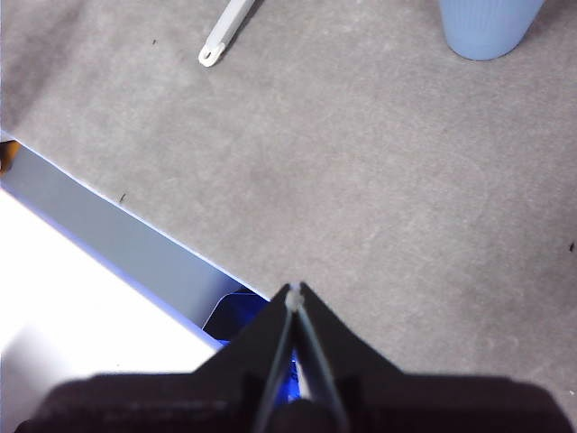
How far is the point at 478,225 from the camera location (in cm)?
27.2

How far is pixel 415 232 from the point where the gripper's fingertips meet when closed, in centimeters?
17.2

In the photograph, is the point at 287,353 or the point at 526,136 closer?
the point at 287,353

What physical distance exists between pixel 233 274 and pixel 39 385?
204 millimetres

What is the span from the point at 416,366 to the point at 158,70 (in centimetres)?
33.8

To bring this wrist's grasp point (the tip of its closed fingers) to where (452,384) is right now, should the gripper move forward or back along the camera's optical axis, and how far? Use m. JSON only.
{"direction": "back", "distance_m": 0.077}

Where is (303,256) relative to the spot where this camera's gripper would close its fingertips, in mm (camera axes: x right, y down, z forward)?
(6, 5, 169)

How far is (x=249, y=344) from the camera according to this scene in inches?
3.55

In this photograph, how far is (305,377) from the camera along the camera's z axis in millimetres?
107

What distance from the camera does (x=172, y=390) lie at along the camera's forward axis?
5.5cm

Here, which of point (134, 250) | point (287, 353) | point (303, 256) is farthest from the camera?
point (134, 250)

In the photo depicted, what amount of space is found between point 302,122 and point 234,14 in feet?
0.400

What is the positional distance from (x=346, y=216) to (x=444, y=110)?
0.345ft

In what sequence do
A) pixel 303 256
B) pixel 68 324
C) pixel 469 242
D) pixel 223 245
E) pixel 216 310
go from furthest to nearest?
pixel 216 310 > pixel 68 324 > pixel 223 245 > pixel 303 256 > pixel 469 242

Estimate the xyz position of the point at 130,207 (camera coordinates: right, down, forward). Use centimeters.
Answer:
(-14.6, -0.6, 35.9)

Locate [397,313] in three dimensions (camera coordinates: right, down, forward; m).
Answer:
(0.068, 0.066, 0.275)

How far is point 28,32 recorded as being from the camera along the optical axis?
0.460 m

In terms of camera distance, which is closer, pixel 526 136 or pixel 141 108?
pixel 526 136

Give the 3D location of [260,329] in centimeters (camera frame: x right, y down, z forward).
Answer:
(-0.9, 2.7, 9.7)

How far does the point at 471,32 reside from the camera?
0.829 ft

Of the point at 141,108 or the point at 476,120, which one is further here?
the point at 141,108

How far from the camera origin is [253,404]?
67mm

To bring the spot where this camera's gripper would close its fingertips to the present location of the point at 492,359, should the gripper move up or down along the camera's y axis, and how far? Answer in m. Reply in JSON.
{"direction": "down", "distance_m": 0.063}

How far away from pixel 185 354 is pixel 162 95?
9.10 inches

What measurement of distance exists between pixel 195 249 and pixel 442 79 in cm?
23.2

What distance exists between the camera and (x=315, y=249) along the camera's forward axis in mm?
302

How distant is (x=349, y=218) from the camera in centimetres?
30.0
